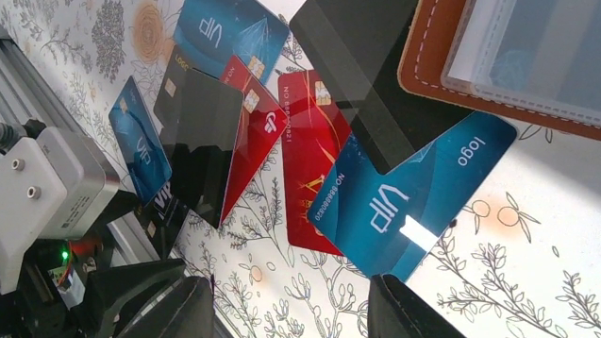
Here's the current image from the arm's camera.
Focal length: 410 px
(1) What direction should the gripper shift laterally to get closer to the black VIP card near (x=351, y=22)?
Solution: Right
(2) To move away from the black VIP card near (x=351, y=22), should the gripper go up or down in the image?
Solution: Down
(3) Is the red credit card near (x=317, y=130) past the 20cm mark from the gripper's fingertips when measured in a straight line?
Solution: No
